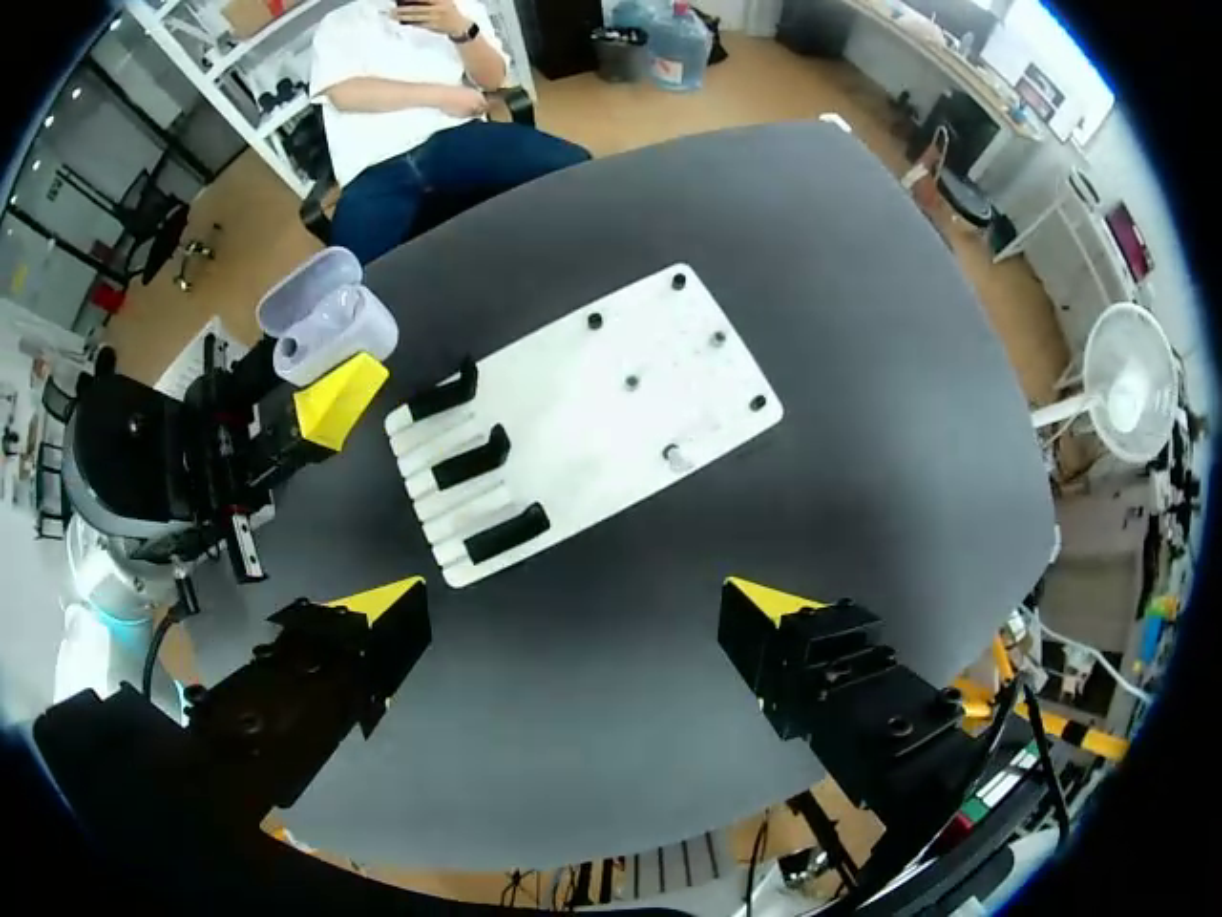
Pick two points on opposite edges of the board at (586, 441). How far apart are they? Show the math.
Actual span ≈ 16.0 cm
Edge pixels: (531, 332), (621, 509)
Span in the image = √((621 - 531)² + (509 - 332)²) = 199 px
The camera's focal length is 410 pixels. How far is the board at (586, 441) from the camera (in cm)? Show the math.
Distance = focal length · actual span / span in the image = 410 · 16.0 / 199 = 33.0 cm
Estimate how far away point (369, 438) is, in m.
0.329
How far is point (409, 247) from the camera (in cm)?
36.4
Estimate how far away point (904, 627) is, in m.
0.259
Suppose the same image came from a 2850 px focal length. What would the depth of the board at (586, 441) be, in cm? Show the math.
Distance = focal length · actual span / span in the image = 2850 · 16.0 / 199 = 229.1 cm
